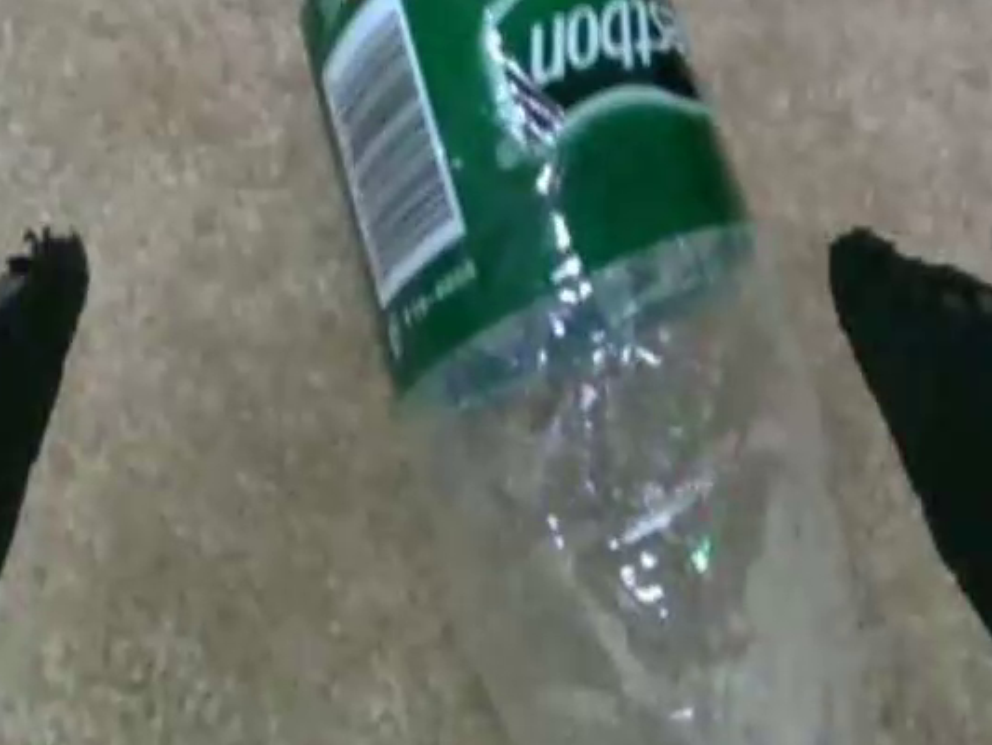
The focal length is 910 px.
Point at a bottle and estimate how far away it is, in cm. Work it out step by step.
Location: (592, 358)
Edge pixels: (378, 315), (747, 219)
Span in pixels = sqrt((747 - 378)^2 + (315 - 219)^2) = 381 px
Physical span ≈ 5.3 cm
Depth = focal length * physical span / span in pixels = 910 * 5.3 / 381 = 12.7 cm
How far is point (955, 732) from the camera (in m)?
0.16
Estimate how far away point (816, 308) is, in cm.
18.8
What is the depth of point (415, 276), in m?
0.13
